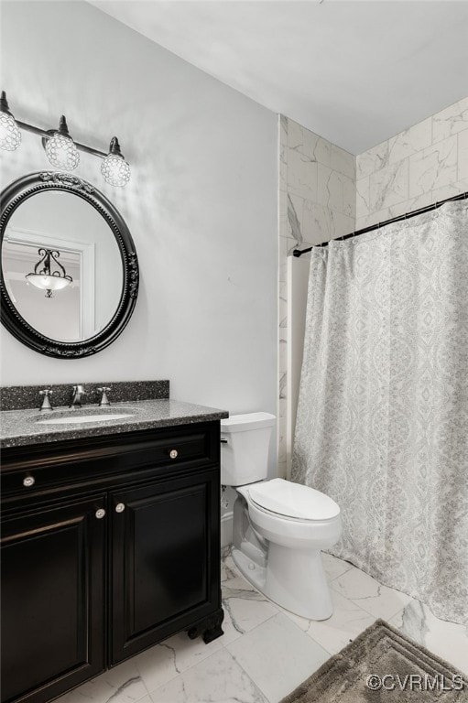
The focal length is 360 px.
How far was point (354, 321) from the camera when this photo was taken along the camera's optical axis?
2045 millimetres

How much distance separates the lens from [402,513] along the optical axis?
179 centimetres

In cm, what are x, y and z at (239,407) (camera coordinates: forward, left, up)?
(213, -3, -34)

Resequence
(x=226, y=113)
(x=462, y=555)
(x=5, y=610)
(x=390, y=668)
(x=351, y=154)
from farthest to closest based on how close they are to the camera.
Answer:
(x=351, y=154), (x=226, y=113), (x=462, y=555), (x=390, y=668), (x=5, y=610)

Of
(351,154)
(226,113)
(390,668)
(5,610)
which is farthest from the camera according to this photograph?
(351,154)

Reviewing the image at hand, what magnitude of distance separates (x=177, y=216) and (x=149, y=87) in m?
0.64

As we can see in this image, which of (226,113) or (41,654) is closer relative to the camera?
(41,654)

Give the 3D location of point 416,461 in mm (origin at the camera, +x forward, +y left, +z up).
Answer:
(1737, -891, -540)

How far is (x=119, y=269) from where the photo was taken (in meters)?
1.67

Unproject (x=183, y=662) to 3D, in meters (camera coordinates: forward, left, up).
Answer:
(1.32, 0.19, -1.16)

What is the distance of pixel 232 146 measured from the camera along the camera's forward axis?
2100 mm

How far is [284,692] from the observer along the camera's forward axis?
121 centimetres

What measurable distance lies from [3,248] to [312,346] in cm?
170

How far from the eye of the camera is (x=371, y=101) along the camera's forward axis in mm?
2223

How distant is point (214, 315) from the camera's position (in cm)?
203

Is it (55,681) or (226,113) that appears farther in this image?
(226,113)

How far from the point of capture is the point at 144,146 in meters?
1.76

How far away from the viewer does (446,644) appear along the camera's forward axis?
1.40 m

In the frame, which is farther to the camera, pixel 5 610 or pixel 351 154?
pixel 351 154

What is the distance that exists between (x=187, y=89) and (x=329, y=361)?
5.61 ft

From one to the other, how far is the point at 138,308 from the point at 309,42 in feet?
5.27

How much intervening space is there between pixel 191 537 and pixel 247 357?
43.1 inches

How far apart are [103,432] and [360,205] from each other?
2.64m
